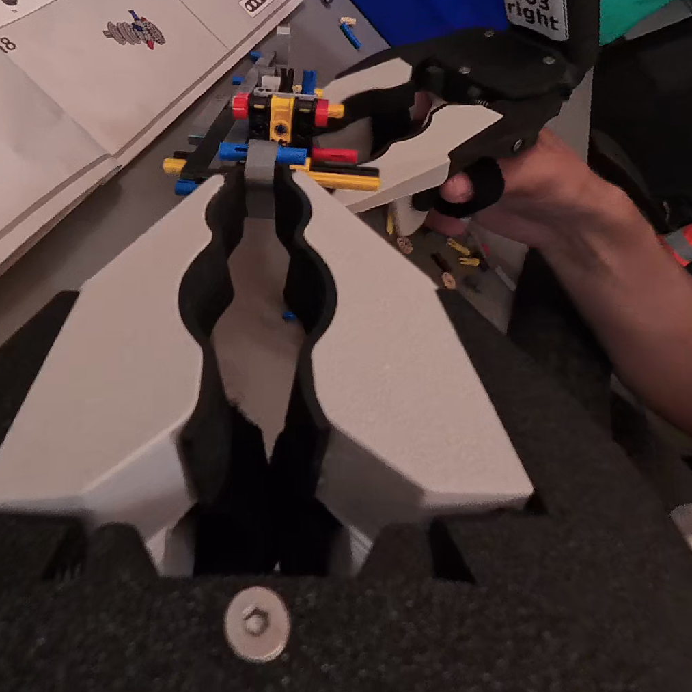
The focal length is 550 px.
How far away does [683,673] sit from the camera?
2.45 inches

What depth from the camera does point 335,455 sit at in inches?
2.94

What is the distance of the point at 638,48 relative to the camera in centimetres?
130.1

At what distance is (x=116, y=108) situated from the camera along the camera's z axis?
21.9cm

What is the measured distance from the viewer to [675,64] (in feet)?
4.092

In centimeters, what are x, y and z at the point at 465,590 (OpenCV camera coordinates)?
(1.0, 2.2, 6.0)

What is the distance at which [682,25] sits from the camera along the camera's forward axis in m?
1.269

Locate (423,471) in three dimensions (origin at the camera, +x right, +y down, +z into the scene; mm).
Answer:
(8, 14, 73)

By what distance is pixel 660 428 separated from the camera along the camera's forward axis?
23.06 inches

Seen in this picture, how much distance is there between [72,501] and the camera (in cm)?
6.4

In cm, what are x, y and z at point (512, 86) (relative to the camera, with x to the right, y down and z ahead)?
(8.0, -13.0, 26.5)

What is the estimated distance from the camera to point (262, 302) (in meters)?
0.255
